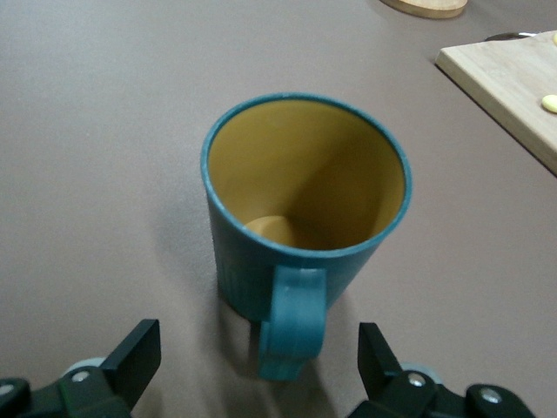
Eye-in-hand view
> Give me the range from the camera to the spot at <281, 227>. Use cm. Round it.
Around 22 cm.
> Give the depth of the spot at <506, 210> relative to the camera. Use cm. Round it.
Around 26 cm.
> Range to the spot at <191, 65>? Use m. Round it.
Around 0.32 m.
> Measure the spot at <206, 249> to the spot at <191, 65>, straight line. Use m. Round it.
Around 0.20 m.
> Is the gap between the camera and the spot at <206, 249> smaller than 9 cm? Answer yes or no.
No.
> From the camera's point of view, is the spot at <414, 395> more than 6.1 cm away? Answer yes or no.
Yes.
